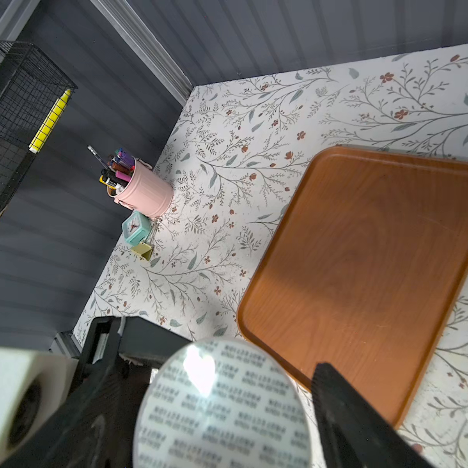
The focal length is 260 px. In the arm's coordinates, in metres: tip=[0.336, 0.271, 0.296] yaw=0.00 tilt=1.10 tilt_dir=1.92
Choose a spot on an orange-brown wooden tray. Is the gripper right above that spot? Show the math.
Orange-brown wooden tray: pixel (355, 286)
Spot straight below the gripper: (219, 379)
Error right in the picture ≈ 0.025 m
Error up in the picture ≈ 0.105 m
Picture right, in the arm's axes = (cos(yaw), sin(yaw)) = (cos(0.00), sin(0.00)) = (1.000, 0.000)
Picture up, in the arm's axes = (-sin(yaw), cos(yaw)) = (0.000, 1.000)
Move = error right × picture right + error up × picture up = 0.025 × (1.000, 0.000) + 0.105 × (0.000, 1.000) = (0.025, 0.105) m
New position = tip + move = (0.336, 0.271) + (0.025, 0.105) = (0.361, 0.376) m
Distance to move = √(0.025² + 0.105²) = 0.108 m
Lined up (within 0.02 m)? 0.108 ≥ 0.02, so no
